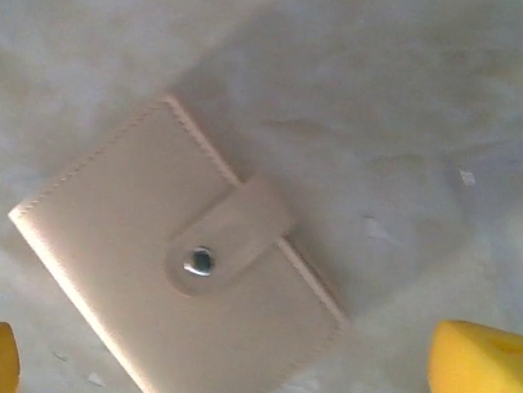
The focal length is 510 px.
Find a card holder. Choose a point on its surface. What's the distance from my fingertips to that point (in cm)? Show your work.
Where the fingertips would meet: pixel (223, 347), depth ≈ 9.3 cm
Card holder: pixel (170, 250), depth ≈ 16.9 cm
Ahead = object depth − fingertip depth = 16.9 − 9.3 = 7.6 cm
Right of the fingertips ≈ -1.7 cm
Down from the fingertips ≈ -0.4 cm
Total distance = √(ahead² + right² + down²) = √(7.6² + (-1.7)² + (-0.4)²) = 7.8 cm
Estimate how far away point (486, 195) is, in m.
0.181
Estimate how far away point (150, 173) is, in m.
0.170
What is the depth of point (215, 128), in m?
0.187
